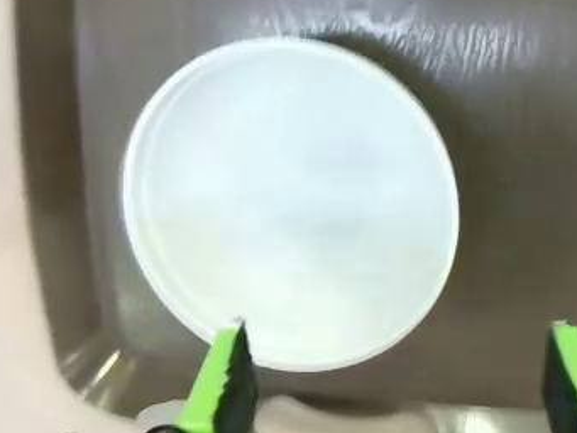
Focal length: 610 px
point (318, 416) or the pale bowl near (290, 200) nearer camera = the pale bowl near (290, 200)
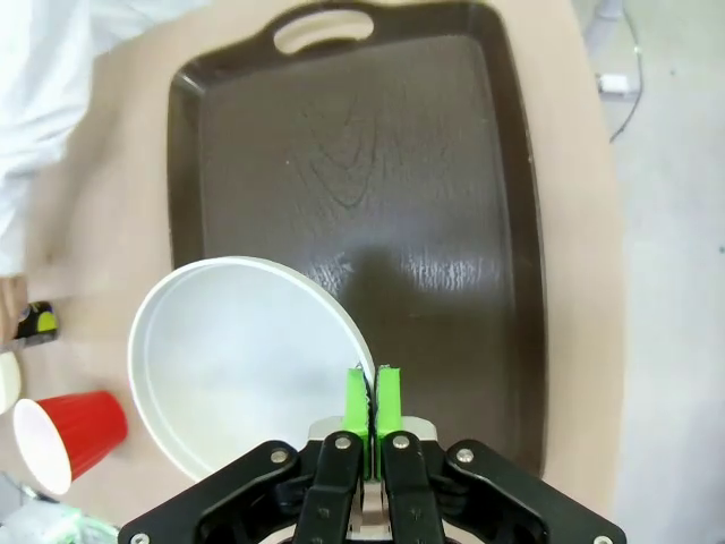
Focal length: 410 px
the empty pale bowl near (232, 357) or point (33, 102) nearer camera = the empty pale bowl near (232, 357)
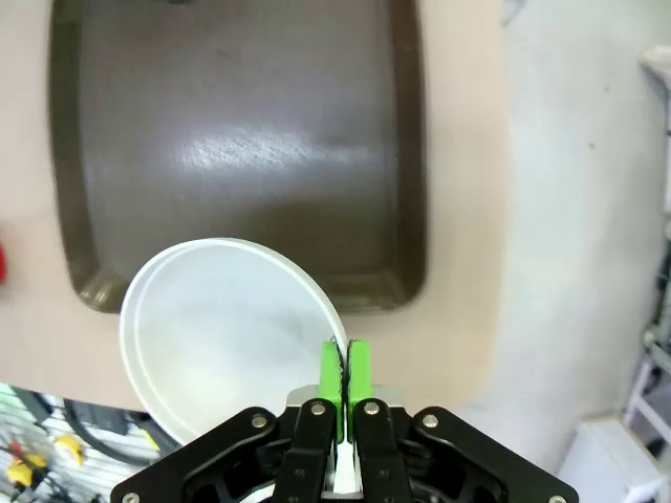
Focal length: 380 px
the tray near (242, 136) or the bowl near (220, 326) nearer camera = the bowl
